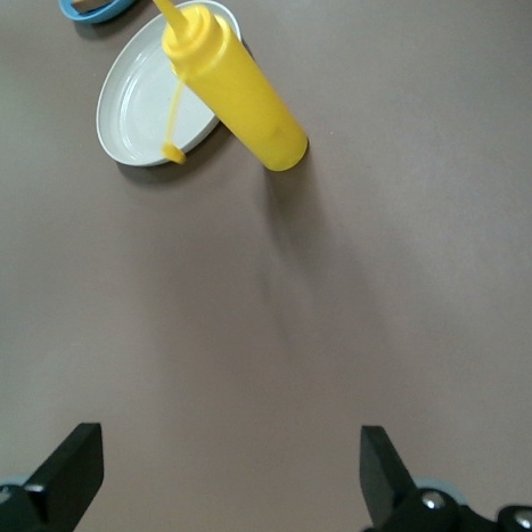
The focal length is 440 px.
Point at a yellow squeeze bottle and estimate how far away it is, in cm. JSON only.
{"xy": [210, 59], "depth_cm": 26.6}
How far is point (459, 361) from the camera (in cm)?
27.6
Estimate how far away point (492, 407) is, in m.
0.261
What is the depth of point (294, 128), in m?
0.352
